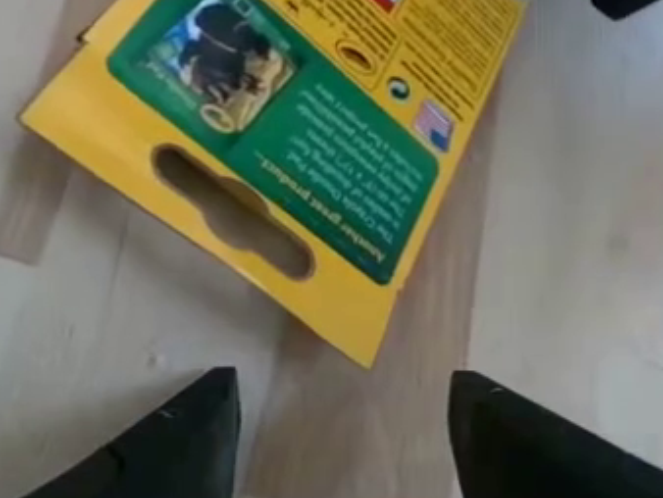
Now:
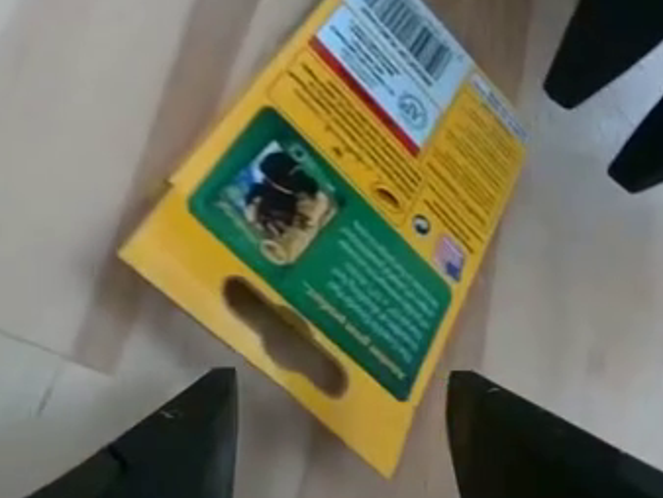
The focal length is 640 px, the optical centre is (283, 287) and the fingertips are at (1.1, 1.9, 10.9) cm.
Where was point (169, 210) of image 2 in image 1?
[85, 71]
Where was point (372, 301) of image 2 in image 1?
[342, 174]
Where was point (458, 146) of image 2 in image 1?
out of view
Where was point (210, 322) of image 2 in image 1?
[143, 198]
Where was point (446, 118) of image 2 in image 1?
out of view
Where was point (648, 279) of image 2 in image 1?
out of view
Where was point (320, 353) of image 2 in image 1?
[280, 232]
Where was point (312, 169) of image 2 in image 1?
[262, 25]
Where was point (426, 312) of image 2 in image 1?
[409, 186]
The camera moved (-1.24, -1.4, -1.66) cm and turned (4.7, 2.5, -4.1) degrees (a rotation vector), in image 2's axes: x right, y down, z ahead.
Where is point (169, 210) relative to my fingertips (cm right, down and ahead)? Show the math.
Same point in image 1: (85, 71)
Lens distortion: small
Without the rotation = (85, 71) rotated by (-4.7, -2.5, 4.1) degrees = (73, 111)
Shift in y = 111 - 210 = -99 px
Pixels from centre = 111 - 287 = -176 px
Depth = (focal length · move down - pixels from centre · move ahead) / shift = (640 · (-1.4) - (-176) · (-1.66)) / (-99) = (-896 - 292.16) / (-99) = -1188.16 / (-99) = 12.0 cm
Right of the camera = (x - centre x) · depth / focal length = (169 - 283) · 12.0 / 640 = -2.1 cm
Down from the camera = (y - centre y) · depth / focal length = (210 - 287) · 12.0 / 640 = -1.4 cm
Offset = (right, down, depth) - fingertips = (-2.1, -1.4, 12.0) - (1.1, 1.9, 10.9) = (-3.2, -3.3, 1.1) cm
Would the fingertips close on that exact spot? no
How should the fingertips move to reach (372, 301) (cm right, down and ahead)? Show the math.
Same point in image 1: (342, 174)
Lens distortion: small
Without the rotation = (342, 174) rotated by (-4.7, -2.5, 4.1) degrees = (319, 231)
Shift in y = 231 - 301 = -70 px
Pixels from centre = 231 - 287 = -56 px
Depth = (focal length · move down - pixels from centre · move ahead) / shift = (640 · (-1.4) - (-56) · (-1.66)) / (-70) = (-896 - 92.96) / (-70) = -988.96 / (-70) = 14.1 cm
Right of the camera = (x - centre x) · depth / focal length = (372 - 283) · 14.1 / 640 = 2.0 cm
Down from the camera = (y - centre y) · depth / focal length = (301 - 287) · 14.1 / 640 = 0.3 cm
Offset = (right, down, depth) - fingertips = (2.0, 0.3, 14.1) - (1.1, 1.9, 10.9) = (0.9, -1.6, 3.2) cm
Would the fingertips close on that exact spot? no
